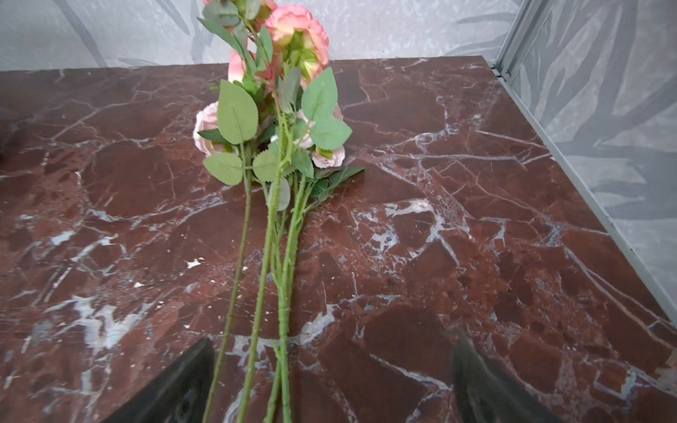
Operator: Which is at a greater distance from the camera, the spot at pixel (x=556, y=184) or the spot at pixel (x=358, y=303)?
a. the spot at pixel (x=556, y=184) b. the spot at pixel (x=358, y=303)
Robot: a. the spot at pixel (x=556, y=184)
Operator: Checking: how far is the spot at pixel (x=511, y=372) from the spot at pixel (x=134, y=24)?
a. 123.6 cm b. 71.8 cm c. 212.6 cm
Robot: b. 71.8 cm
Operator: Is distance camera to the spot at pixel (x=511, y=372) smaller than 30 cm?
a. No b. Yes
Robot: b. Yes
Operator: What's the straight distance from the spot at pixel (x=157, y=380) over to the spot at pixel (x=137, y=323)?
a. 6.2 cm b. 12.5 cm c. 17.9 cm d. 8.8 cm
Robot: c. 17.9 cm
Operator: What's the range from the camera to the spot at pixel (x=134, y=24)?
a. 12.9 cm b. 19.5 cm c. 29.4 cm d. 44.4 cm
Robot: d. 44.4 cm
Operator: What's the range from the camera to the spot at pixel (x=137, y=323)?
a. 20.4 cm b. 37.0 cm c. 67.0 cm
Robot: a. 20.4 cm
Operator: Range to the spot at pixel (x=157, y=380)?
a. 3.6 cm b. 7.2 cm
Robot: b. 7.2 cm
